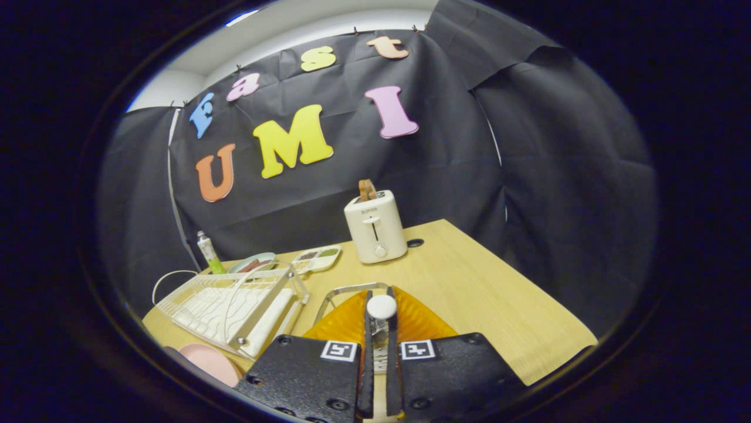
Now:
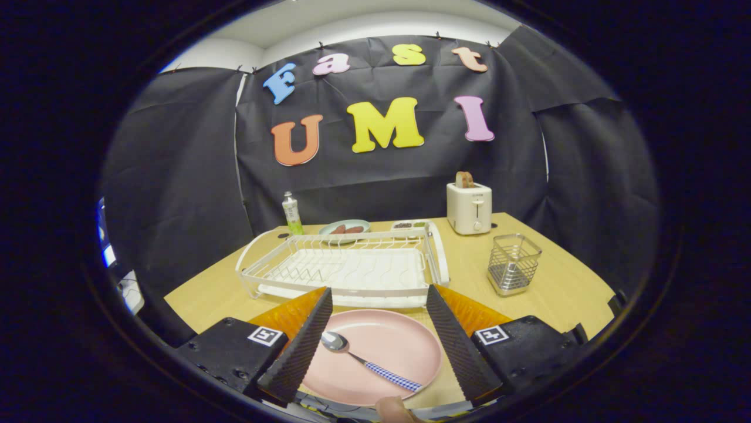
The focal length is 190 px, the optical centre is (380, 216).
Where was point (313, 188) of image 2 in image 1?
[235, 222]
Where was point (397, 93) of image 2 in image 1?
[301, 103]
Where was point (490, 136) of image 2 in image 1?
[413, 128]
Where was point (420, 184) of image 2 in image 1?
[336, 202]
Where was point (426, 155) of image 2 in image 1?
[338, 166]
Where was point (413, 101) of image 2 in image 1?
[317, 108]
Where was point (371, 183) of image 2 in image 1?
[283, 209]
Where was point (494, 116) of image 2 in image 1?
[417, 104]
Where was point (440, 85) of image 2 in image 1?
[350, 83]
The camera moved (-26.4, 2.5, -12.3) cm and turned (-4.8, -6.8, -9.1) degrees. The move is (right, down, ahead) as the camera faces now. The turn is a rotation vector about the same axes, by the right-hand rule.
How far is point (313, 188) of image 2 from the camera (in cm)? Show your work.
In image 1: (235, 222)
Lens distortion: too large to triangulate
Estimated depth ≈ 92.0 cm
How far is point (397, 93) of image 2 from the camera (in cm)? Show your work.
In image 1: (301, 103)
Lens distortion: too large to triangulate
Estimated depth ≈ 75.0 cm
